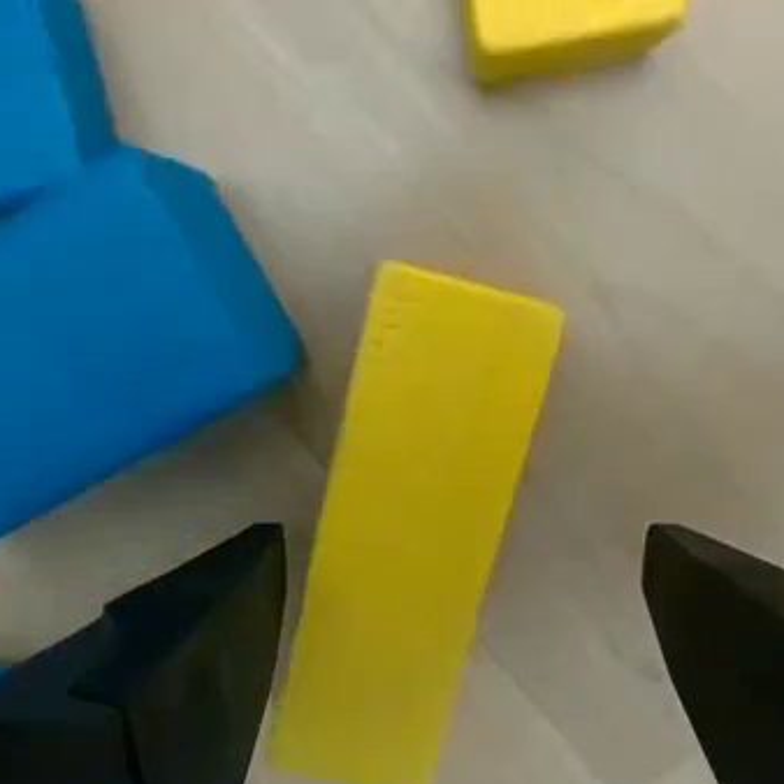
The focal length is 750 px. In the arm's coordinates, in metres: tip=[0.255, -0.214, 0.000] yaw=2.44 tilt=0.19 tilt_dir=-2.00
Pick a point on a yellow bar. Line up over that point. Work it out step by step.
Yellow bar: at (418, 523)
Spot straight below the gripper: (477, 550)
Error right in the image ≈ -0.009 m
Error up in the image ≈ 0.006 m
Image right, in the arm's axes = (cos(yaw), sin(yaw)) = (cos(2.44), sin(2.44)) = (-0.764, 0.645)
Image up, in the arm's axes = (-sin(yaw), cos(yaw)) = (-0.645, -0.764)
Move = error right * image right + error up * image up = -0.009 * (-0.764, 0.645) + 0.006 * (-0.645, -0.764) = (0.003, -0.010) m
Goal = tip + move = (0.255, -0.214) + (0.003, -0.010) = (0.258, -0.224) m
Distance to move = sqrt(0.003^2 + (-0.010)^2) = 0.010 m
Lined up already (within 0.02 m)? 0.010 < 0.02, so yes
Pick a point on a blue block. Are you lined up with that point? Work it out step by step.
Blue block: at (8, 400)
Spot straight below the gripper: (477, 550)
Error right in the image ≈ -0.057 m
Error up in the image ≈ 0.024 m
Image right, in the arm's axes = (cos(yaw), sin(yaw)) = (cos(2.44), sin(2.44)) = (-0.764, 0.645)
Image up, in the arm's axes = (-sin(yaw), cos(yaw)) = (-0.645, -0.764)
Move = error right * image right + error up * image up = -0.057 * (-0.764, 0.645) + 0.024 * (-0.645, -0.764) = (0.028, -0.055) m
Goal = tip + move = (0.255, -0.214) + (0.028, -0.055) = (0.283, -0.269) m
Distance to move = sqrt(0.028^2 + (-0.055)^2) = 0.062 m
Lined up (within 0.02 m)? 0.062 >= 0.02, so no
